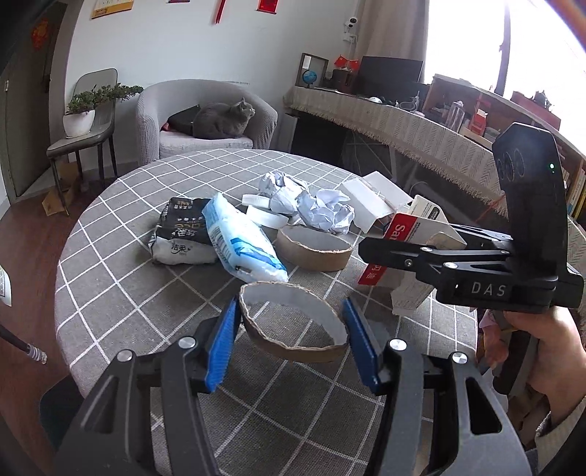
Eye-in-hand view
Q1. does pixel 212,167 sit closer to the lens than pixel 345,138 does
(yes/no)
A1. Yes.

Q2. Which one is farther, camera-wise: pixel 150,339 or pixel 321,170?
A2. Pixel 321,170.

Q3. Along the viewing direction, how far away is pixel 186,144? (in metres) Round it.
A3. 0.88 m.

Q4. Find out if pixel 242,172 is farther than 0.1 m from the camera
(yes/no)
A4. Yes.

